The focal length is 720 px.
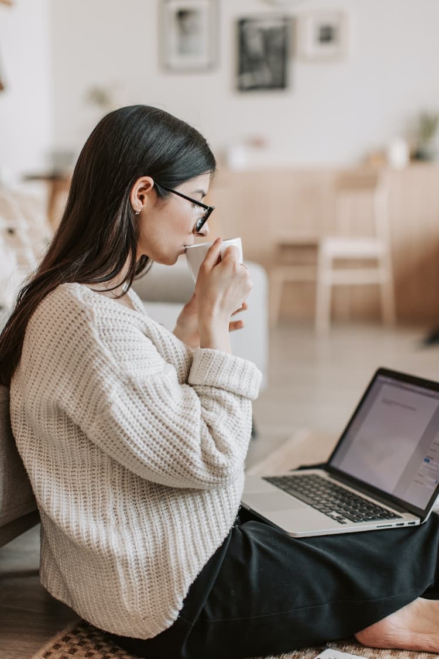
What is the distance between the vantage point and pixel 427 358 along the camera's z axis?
3469mm

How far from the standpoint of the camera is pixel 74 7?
534cm

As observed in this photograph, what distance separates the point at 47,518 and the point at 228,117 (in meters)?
4.53

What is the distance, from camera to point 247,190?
509cm

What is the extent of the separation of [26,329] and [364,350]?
9.92 ft

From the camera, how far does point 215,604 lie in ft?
3.22

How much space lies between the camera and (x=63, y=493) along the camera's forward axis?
3.16ft

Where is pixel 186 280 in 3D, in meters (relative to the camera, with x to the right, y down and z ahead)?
(-0.10, -0.14, 2.11)

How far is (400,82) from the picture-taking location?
4.89m

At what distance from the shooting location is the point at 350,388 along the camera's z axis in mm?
2943

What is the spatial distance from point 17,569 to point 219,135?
4255 mm

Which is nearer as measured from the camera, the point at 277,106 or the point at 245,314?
the point at 245,314

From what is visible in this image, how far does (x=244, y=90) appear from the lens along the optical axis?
5145 mm

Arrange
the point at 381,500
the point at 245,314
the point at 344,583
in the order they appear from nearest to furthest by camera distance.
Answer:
1. the point at 344,583
2. the point at 381,500
3. the point at 245,314

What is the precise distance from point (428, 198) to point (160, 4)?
237cm

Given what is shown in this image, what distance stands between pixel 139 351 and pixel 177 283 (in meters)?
1.22

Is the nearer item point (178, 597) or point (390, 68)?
point (178, 597)

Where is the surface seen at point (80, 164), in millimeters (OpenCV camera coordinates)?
(-195, -231, 1011)

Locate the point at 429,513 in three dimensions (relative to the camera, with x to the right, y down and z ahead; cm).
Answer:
(33, 29, 113)

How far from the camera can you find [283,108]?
509 centimetres

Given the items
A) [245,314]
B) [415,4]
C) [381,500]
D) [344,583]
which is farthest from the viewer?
[415,4]

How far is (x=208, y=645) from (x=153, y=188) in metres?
0.63

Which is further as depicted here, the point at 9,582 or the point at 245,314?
the point at 245,314
